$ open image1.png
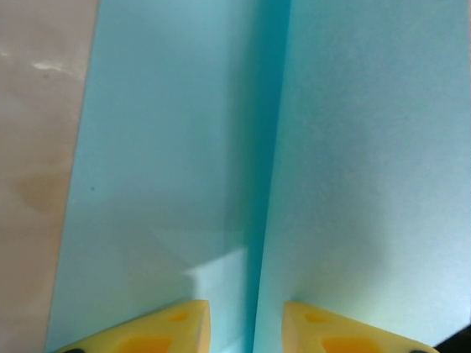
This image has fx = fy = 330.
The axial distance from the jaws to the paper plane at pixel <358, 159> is 18 millimetres.
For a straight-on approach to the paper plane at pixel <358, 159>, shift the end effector 31 millimetres to the right and 41 millimetres up.
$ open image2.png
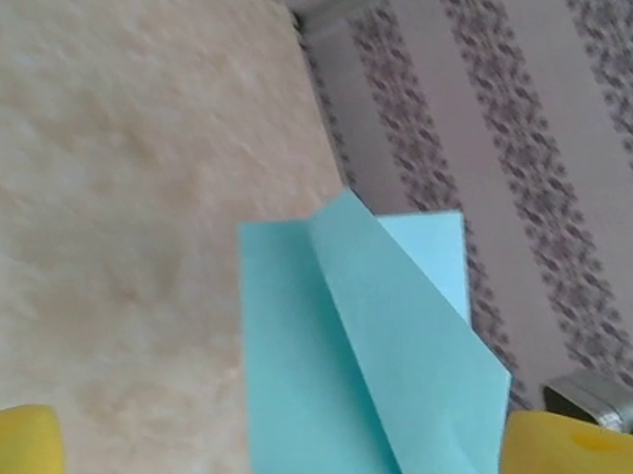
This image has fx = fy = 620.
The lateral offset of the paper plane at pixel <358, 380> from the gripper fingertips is 29 millimetres to the right.
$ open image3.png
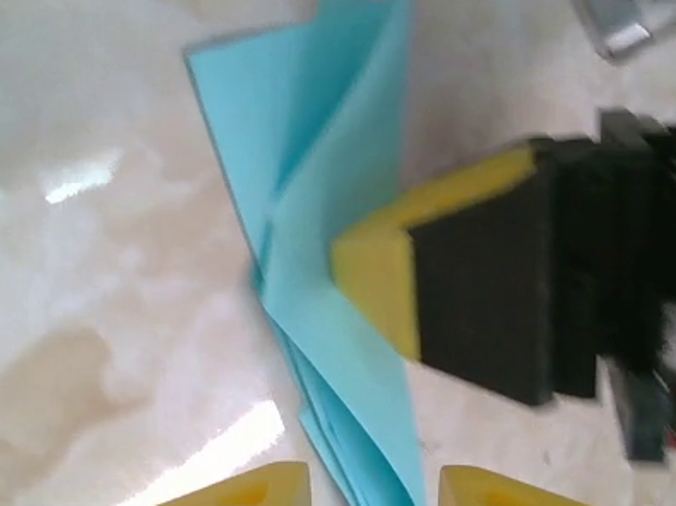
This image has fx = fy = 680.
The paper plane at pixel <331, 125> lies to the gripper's left.
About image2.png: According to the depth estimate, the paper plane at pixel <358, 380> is 230 millimetres from the camera.
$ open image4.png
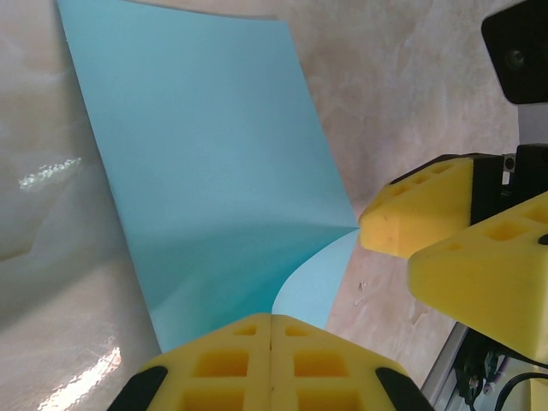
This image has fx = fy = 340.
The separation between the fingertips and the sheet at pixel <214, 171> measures 73 millimetres.
